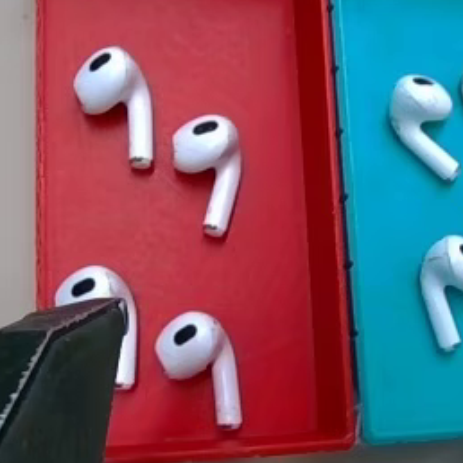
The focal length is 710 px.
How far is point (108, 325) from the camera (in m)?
0.09
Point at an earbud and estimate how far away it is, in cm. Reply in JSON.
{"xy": [192, 343], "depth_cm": 17.1}
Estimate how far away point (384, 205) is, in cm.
19.9
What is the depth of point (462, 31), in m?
0.21
